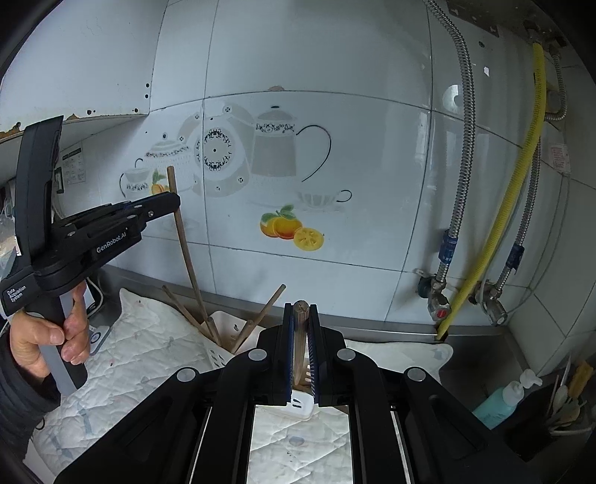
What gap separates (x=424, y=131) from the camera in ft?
0.797

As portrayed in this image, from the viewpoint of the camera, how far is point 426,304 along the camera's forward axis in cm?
35.9

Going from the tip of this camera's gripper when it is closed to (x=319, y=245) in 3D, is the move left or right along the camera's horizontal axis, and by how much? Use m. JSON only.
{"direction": "right", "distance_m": 0.033}

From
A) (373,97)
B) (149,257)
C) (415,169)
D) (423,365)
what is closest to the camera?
(373,97)

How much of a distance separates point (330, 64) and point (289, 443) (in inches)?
21.96

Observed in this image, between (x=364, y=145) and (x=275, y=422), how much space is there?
0.445 m

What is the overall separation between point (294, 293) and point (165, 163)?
326 millimetres

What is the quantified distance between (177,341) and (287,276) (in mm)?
304

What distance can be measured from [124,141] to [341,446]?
677mm

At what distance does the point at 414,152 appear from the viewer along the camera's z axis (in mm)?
260

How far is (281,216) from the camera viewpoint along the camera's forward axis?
34.0 cm

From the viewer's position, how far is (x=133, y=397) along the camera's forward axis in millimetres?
288

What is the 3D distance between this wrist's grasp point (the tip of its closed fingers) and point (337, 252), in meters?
0.231

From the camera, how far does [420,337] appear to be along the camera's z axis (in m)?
0.361

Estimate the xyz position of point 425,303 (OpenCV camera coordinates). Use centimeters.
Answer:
(22.9, 9.0, 35.8)

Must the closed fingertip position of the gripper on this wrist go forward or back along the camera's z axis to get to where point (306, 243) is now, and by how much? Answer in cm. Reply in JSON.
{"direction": "forward", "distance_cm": 22.3}

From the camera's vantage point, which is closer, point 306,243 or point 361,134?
point 361,134

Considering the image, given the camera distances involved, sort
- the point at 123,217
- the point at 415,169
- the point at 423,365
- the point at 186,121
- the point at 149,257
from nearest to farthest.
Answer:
1. the point at 123,217
2. the point at 415,169
3. the point at 186,121
4. the point at 423,365
5. the point at 149,257

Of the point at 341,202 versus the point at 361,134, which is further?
the point at 341,202

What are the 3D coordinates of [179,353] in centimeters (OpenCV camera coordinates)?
(-25.1, 21.4, 41.2)

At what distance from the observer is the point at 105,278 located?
49.8 cm

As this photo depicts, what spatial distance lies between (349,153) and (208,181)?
8.59 inches

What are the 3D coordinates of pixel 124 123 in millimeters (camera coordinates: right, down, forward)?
(-344, -258, 302)

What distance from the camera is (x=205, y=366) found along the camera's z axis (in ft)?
1.294

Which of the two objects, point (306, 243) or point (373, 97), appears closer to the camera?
point (373, 97)

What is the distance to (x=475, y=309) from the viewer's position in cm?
34.0

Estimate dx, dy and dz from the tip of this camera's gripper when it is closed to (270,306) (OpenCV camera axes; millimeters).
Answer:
(-38, 37, 181)
